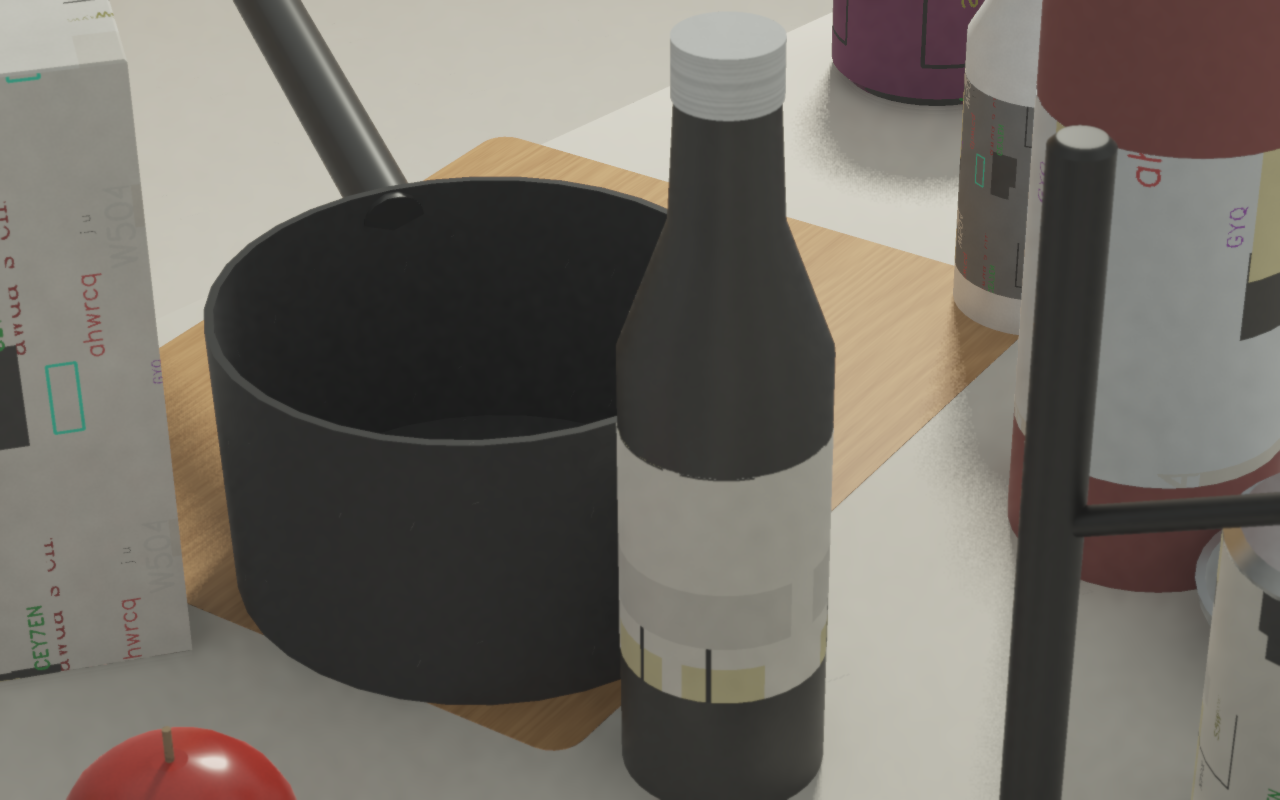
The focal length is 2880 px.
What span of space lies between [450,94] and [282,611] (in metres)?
1.83

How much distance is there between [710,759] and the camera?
32.37 inches

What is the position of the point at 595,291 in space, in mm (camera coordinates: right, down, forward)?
(-15, -37, 979)

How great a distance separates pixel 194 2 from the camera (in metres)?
2.87

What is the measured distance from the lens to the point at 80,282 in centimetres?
82.6

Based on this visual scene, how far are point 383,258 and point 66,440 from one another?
0.16 metres

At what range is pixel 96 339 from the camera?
837mm

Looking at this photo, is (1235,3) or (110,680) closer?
(1235,3)

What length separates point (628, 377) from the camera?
77.4 cm

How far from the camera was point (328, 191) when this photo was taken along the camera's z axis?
8.254 feet

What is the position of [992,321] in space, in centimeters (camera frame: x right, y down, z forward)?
(13.1, -2.9, 106.7)

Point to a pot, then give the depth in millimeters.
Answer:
(432, 359), 998 millimeters

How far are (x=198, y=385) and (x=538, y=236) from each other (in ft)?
0.49

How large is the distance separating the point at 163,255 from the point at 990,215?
147.0cm

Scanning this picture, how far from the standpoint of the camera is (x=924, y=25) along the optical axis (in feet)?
3.96

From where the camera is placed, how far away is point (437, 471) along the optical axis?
0.83m

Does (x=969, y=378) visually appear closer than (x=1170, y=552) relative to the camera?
No

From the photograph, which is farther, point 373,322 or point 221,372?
point 373,322
